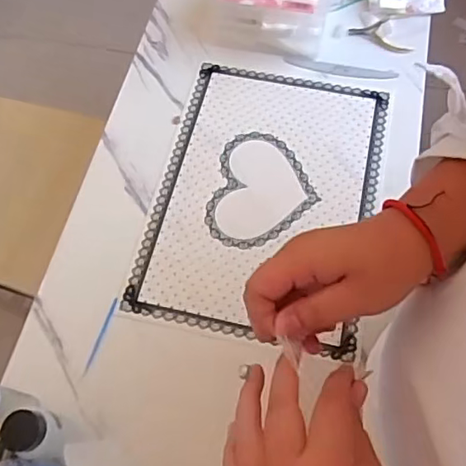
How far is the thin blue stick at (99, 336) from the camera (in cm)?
66.8
